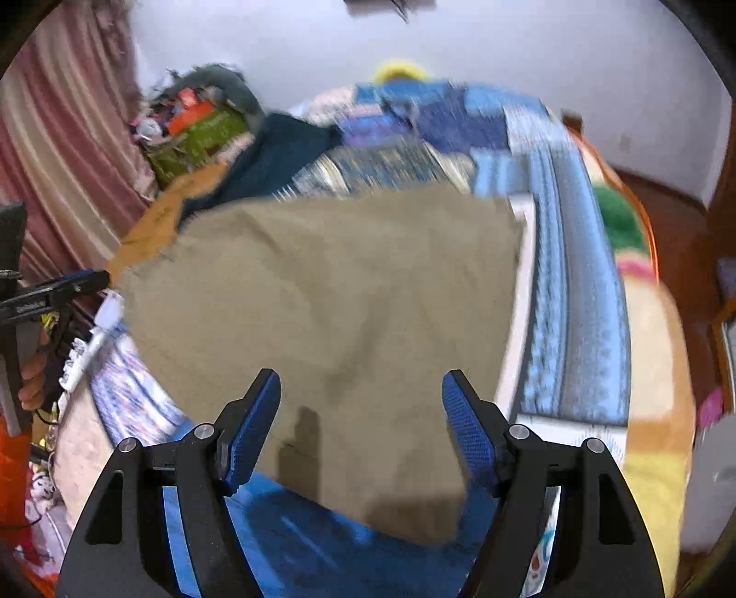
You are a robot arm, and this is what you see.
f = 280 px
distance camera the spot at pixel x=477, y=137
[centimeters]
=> The spot at pixel x=477, y=137 has a depth from the camera of 42.9 cm.
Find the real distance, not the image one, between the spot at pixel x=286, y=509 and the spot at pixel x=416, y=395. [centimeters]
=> A string stretched from the spot at pixel x=286, y=509 to the spot at pixel x=416, y=395 would measure 10.1 cm.
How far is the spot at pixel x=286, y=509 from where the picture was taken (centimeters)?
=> The z-distance from the camera to the spot at pixel x=286, y=509 is 11.5 cm.
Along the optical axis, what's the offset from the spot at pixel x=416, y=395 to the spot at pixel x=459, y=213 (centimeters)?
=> Measured from the camera, the spot at pixel x=459, y=213 sits behind the spot at pixel x=416, y=395 by 11.2 cm.
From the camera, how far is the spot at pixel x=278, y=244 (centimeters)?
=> The spot at pixel x=278, y=244 sits 24.5 cm from the camera.
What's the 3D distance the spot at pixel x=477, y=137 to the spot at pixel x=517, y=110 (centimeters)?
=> A string stretched from the spot at pixel x=477, y=137 to the spot at pixel x=517, y=110 would measure 12.4 cm.
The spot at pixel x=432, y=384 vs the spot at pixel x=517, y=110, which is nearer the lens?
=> Between the spot at pixel x=432, y=384 and the spot at pixel x=517, y=110, the one that comes first in depth is the spot at pixel x=432, y=384.
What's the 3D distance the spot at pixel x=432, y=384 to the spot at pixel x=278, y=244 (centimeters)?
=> Measured point to point, the spot at pixel x=432, y=384 and the spot at pixel x=278, y=244 are 17.5 cm apart.
